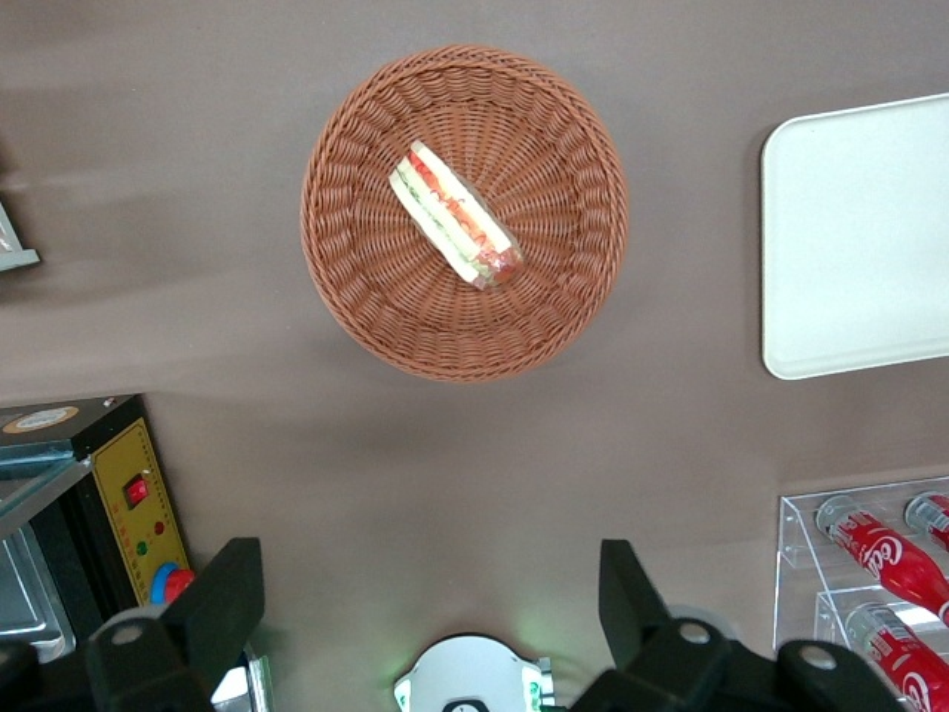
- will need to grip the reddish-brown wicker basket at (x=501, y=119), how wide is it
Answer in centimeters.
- The reddish-brown wicker basket at (x=501, y=119): about 28.8 cm.
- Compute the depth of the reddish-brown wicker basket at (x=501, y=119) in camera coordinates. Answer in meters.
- Somewhere near 0.525 m.
